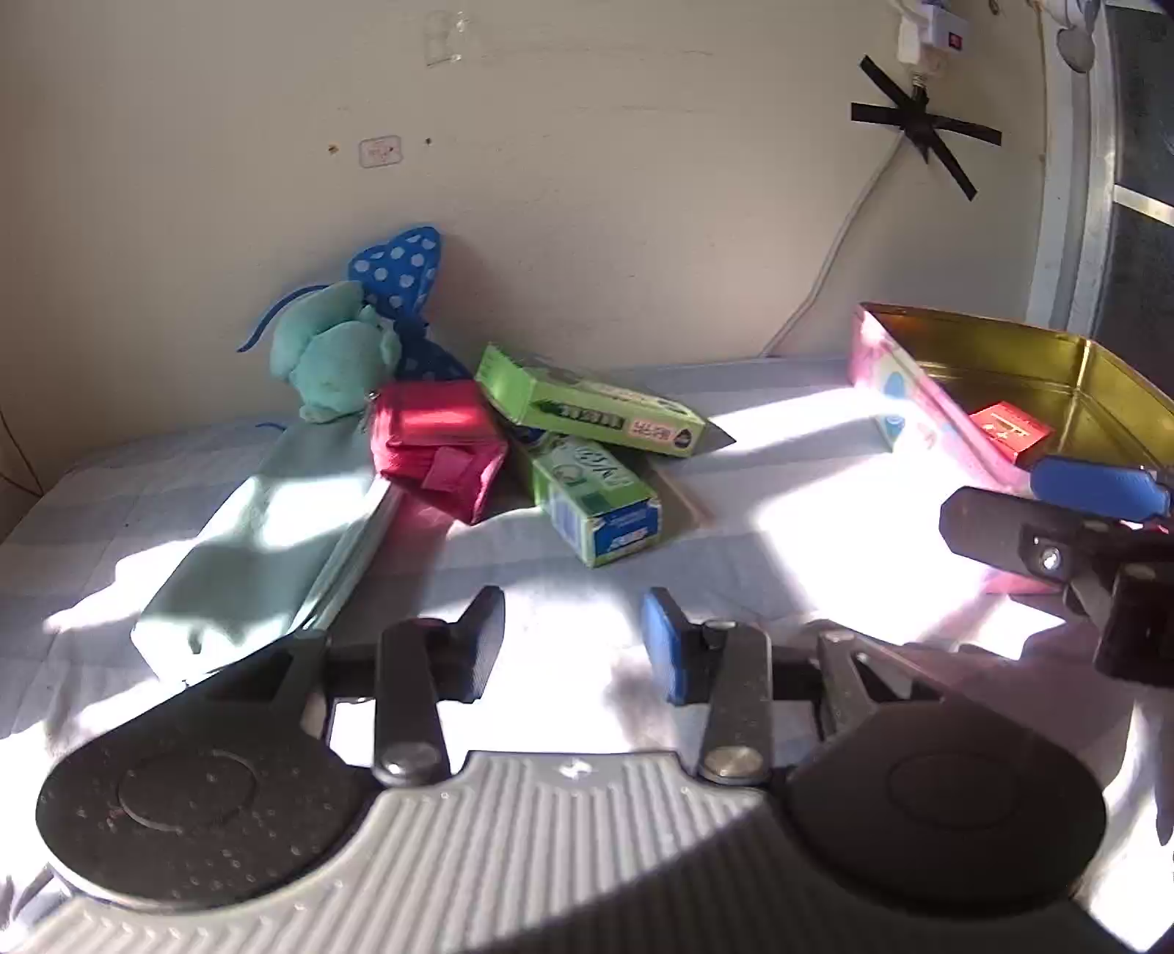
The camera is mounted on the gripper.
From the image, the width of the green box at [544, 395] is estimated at 3.3 cm.
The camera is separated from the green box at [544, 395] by 28.7 cm.
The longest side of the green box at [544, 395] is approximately 14.6 cm.
